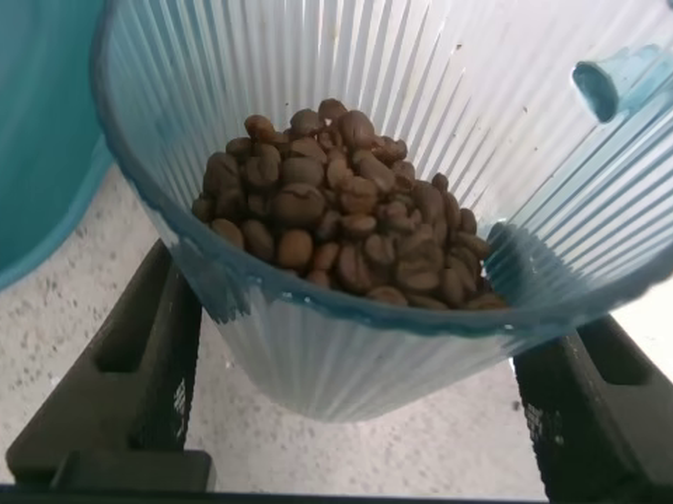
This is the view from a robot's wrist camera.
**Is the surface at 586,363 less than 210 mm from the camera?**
Yes

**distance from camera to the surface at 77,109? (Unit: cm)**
18.7

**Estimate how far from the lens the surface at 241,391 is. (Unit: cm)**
28.1

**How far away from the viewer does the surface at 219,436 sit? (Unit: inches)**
10.6

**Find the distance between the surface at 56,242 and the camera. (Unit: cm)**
14.8

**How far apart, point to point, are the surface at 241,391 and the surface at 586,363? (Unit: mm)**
232

